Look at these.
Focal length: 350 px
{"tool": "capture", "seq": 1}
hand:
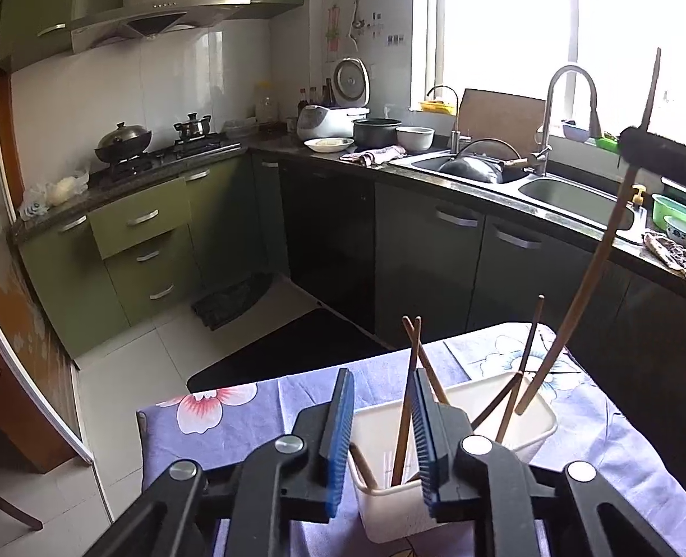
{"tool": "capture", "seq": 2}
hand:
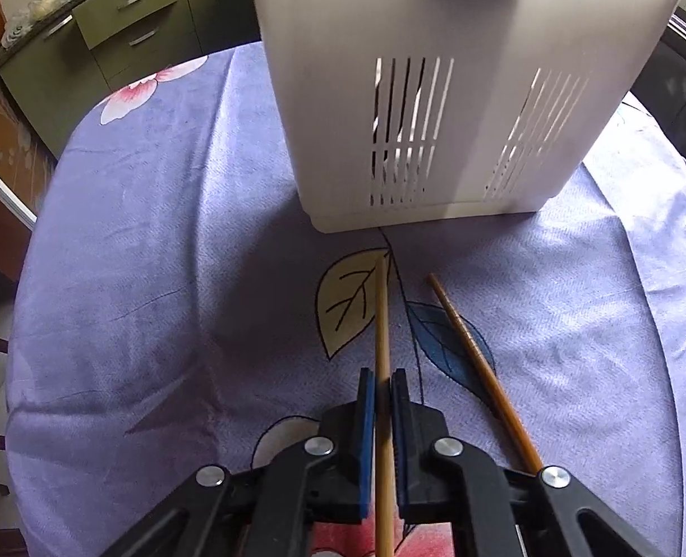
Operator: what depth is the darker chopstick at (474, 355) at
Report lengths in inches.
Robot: 5.5 in
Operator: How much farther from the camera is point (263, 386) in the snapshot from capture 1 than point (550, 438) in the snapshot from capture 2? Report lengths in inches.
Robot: 12.6 in
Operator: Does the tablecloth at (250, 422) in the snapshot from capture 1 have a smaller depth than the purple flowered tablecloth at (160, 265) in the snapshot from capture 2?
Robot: Nope
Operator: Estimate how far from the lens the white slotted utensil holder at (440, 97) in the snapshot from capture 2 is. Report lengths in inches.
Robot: 3.9 in
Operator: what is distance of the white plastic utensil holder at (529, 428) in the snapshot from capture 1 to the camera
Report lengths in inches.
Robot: 7.8 in
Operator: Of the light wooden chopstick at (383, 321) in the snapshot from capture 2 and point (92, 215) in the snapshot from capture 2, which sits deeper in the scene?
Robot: Point (92, 215) in the snapshot from capture 2
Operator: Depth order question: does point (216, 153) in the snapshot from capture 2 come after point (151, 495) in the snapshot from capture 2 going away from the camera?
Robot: Yep
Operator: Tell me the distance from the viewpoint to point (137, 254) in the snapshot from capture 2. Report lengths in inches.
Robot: 6.9 in
